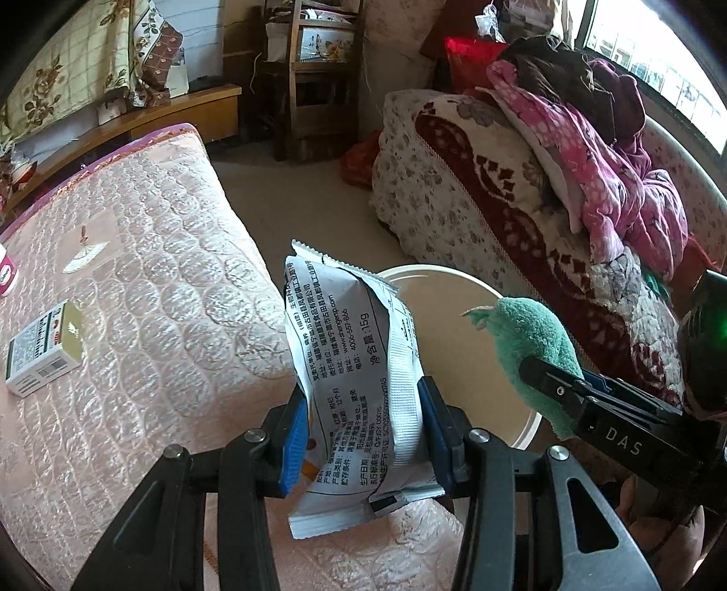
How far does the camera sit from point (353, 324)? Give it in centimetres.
roughly 10.7 cm
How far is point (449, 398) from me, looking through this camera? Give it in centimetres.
roughly 48.5 cm
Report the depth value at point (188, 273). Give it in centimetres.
roughly 19.3 cm
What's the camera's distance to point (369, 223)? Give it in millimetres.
roughly 972 mm
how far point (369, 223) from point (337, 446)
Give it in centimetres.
roughly 94.9 cm
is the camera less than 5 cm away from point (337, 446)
no
